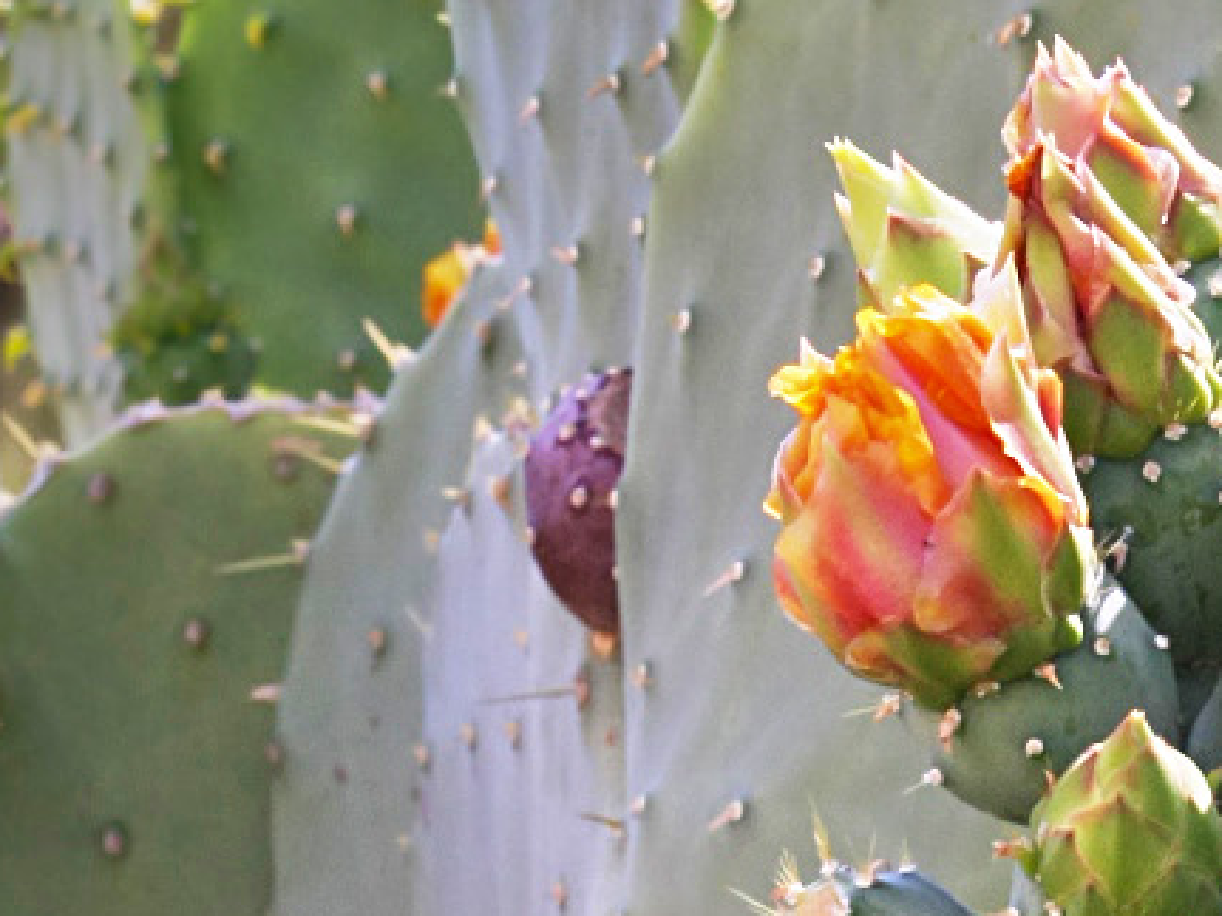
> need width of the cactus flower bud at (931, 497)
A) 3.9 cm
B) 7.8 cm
A
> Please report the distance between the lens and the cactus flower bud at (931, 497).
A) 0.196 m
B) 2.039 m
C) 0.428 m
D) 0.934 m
D
